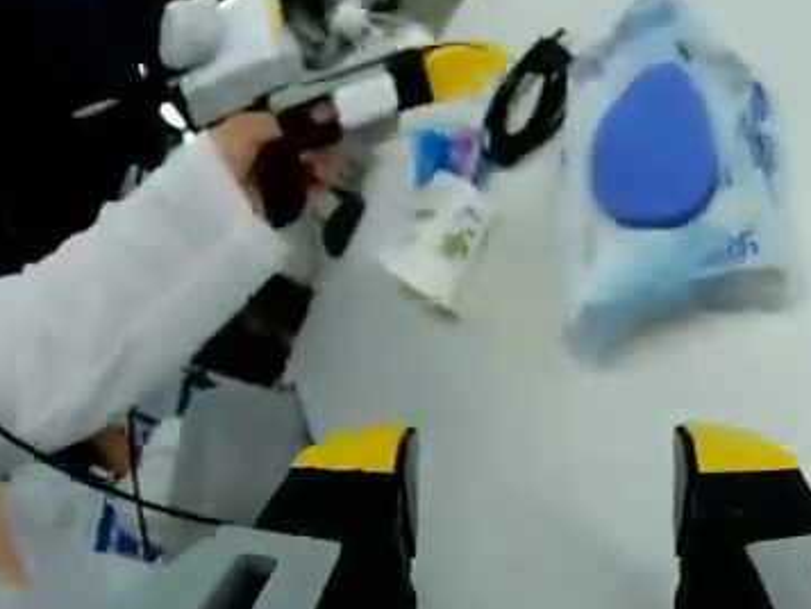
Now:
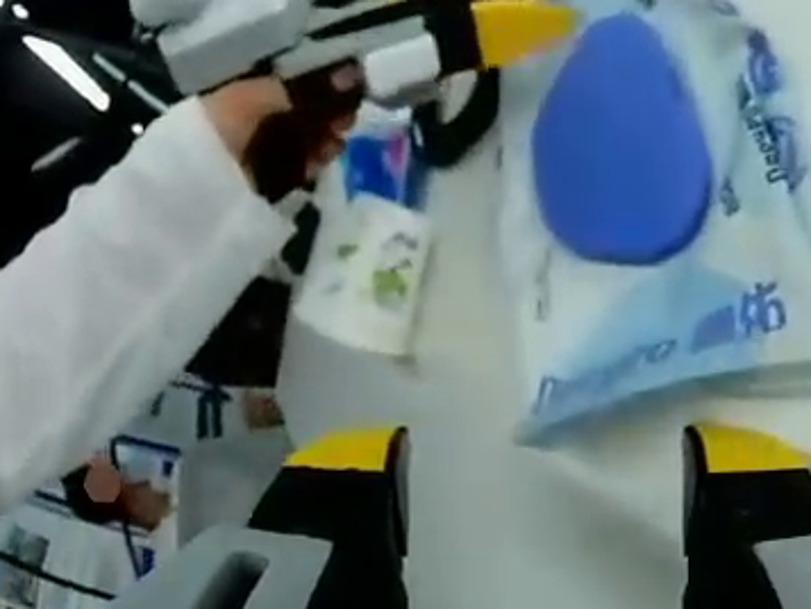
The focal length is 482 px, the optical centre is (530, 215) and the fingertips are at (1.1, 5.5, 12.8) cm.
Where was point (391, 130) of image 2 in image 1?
[459, 133]
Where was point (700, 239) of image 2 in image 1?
[704, 213]
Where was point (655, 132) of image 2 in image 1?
[682, 143]
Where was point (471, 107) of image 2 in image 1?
[533, 121]
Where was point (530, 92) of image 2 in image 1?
[590, 111]
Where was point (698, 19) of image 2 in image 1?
[721, 71]
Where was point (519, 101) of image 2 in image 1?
[580, 117]
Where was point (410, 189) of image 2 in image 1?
[476, 178]
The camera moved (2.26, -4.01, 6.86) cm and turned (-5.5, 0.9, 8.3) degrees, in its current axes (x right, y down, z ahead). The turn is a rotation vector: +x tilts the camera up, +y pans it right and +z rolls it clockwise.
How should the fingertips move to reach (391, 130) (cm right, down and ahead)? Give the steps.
In image 1: (459, 133)
Lens distortion: too large to triangulate
Depth ≈ 33.8 cm
Right of the camera ≈ -10.1 cm
Down from the camera ≈ -6.2 cm
Offset = (right, down, depth) - fingertips = (-10.1, -6.2, 33.8) - (1.1, 5.5, 12.8) = (-11.2, -11.7, 21.0) cm
If I closed now, would that point be between the fingertips? no
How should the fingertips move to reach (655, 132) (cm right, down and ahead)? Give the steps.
In image 1: (682, 143)
Lens distortion: small
Without the rotation = (682, 143) rotated by (5.5, -0.9, -8.3) degrees = (661, 74)
Shift in y = 74 - 132 = -58 px
Pixels from centre = 74 - 215 = -141 px
Depth = (focal length * move down - pixels from centre * move ahead) / shift = (482 * (-4.01) - (-141) * 6.86) / (-58) = (-1932.82 - (-967.26)) / (-58) = -965.56 / (-58) = 16.6 cm
Right of the camera = (x - centre x) * depth / focal length = (655 - 530) * 16.6 / 482 = 4.3 cm
Down from the camera = (y - centre y) * depth / focal length = (132 - 215) * 16.6 / 482 = -2.9 cm
Offset = (right, down, depth) - fingertips = (4.3, -2.9, 16.6) - (1.1, 5.5, 12.8) = (3.2, -8.4, 3.8) cm
If I closed now, would that point be between the fingertips? no
